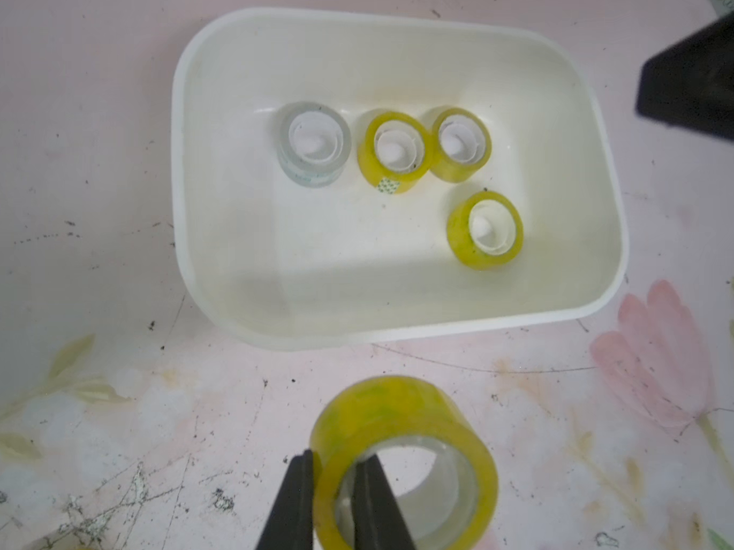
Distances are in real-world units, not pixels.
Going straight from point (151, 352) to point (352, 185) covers 15.8 cm.
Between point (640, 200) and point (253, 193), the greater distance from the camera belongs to point (640, 200).
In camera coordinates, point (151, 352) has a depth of 19.5 cm.
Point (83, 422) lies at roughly 18.0 cm from the camera.
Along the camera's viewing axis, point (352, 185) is 24.7 cm out.
